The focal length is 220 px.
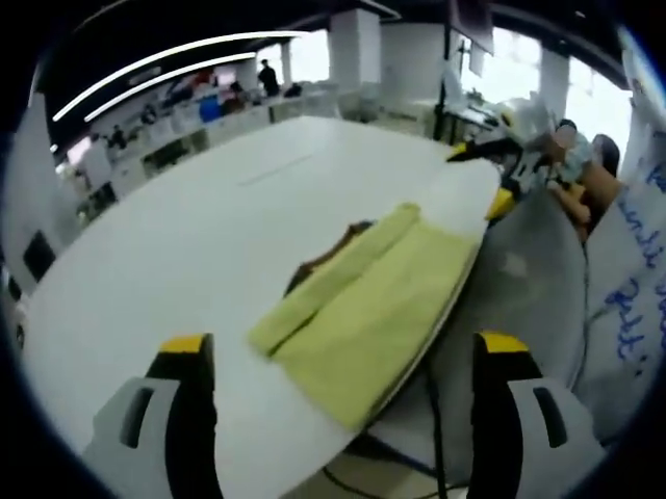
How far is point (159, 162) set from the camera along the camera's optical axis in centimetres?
207.5

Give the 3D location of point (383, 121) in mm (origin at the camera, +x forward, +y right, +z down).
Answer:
(3351, 722, -2127)

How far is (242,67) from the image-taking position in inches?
139.35

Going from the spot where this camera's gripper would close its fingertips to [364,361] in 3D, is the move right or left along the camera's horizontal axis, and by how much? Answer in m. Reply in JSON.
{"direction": "right", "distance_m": 0.028}

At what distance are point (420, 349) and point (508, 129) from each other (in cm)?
33.9

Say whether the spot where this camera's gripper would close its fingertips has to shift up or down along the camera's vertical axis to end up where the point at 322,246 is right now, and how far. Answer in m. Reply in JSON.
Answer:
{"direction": "up", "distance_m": 0.047}

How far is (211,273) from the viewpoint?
0.328m

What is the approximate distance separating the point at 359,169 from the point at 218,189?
1.345ft

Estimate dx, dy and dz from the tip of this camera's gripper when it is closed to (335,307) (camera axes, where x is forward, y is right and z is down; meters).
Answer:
(0.154, -0.005, 0.030)

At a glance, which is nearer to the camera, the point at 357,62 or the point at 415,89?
the point at 357,62

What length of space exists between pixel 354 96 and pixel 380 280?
12.084ft

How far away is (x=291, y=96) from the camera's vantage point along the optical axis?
250.4 centimetres

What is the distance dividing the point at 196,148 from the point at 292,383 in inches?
117.57

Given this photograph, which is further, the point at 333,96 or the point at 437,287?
the point at 333,96

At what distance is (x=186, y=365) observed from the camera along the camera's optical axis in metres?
0.062

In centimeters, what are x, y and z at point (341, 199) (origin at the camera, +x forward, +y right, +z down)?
(47.9, 0.1, -10.0)

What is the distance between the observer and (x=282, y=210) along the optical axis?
0.455m

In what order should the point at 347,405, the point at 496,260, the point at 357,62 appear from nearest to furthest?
1. the point at 347,405
2. the point at 496,260
3. the point at 357,62

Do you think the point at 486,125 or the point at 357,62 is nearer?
the point at 486,125

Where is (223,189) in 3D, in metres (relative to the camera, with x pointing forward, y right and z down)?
(0.549, -0.334, -0.155)

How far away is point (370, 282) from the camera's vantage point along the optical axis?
0.308 m

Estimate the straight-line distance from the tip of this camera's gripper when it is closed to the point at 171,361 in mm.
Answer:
93

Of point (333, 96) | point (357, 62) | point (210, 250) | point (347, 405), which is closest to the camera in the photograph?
point (347, 405)

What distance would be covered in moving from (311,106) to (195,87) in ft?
11.699

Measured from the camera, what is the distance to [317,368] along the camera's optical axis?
0.217 m

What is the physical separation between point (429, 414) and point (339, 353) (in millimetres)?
129

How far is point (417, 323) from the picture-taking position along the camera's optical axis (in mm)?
251
